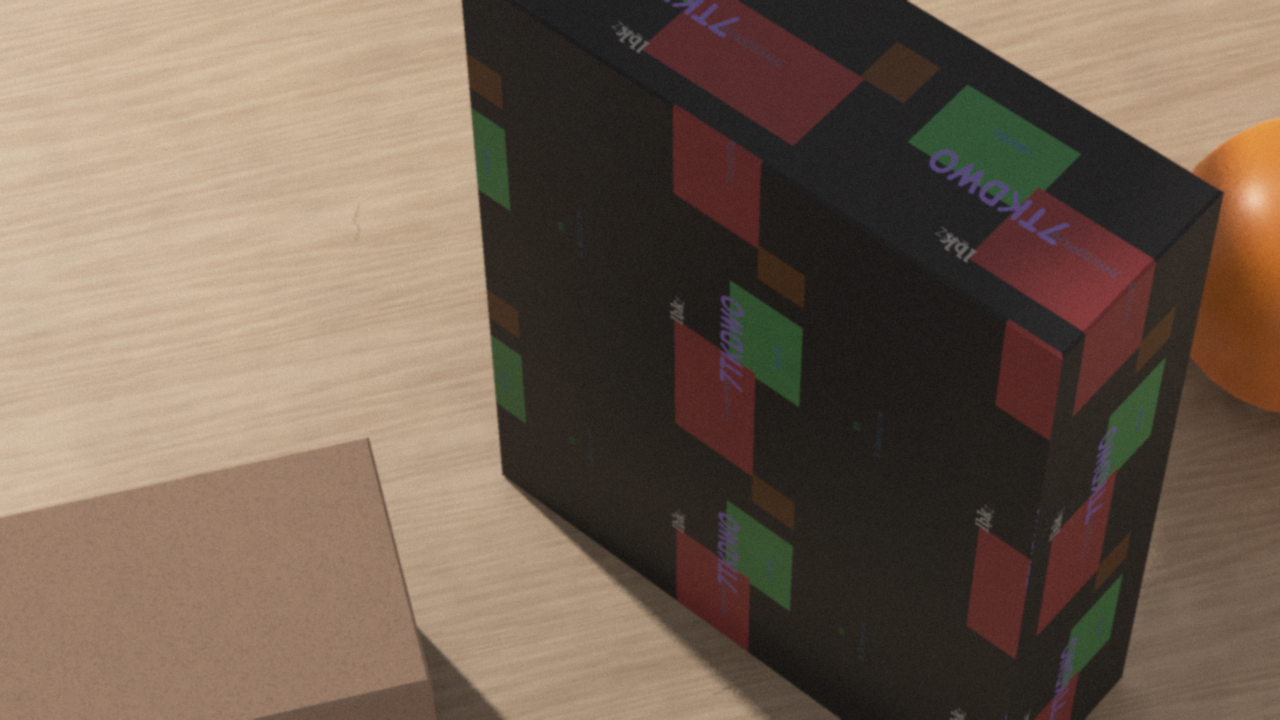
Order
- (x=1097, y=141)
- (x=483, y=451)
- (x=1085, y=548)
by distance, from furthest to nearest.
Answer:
(x=483, y=451) → (x=1085, y=548) → (x=1097, y=141)

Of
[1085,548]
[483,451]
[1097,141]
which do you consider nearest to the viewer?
[1097,141]

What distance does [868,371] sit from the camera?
72.0cm

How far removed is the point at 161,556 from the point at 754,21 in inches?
7.88

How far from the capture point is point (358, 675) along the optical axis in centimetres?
76.7

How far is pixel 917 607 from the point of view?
0.777 metres

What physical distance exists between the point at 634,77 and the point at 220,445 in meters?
0.240

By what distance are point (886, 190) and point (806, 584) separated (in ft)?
0.498

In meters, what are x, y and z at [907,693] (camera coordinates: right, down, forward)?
(0.067, 0.083, 0.810)

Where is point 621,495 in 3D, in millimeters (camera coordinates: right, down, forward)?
(-5, 36, 850)

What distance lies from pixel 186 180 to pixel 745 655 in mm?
231

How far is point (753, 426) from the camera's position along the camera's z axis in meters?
0.774

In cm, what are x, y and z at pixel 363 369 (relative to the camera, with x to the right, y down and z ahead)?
(-7.8, 0.3, 91.6)

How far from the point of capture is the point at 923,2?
996 millimetres

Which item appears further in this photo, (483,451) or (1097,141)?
(483,451)

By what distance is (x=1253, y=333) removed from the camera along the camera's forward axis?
85.6cm

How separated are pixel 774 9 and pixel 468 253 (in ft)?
0.783

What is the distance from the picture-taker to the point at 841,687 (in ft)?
2.737

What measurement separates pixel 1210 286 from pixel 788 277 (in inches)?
7.31

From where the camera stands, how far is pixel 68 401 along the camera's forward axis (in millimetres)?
911

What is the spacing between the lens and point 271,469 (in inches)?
31.59

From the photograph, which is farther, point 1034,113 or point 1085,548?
point 1085,548
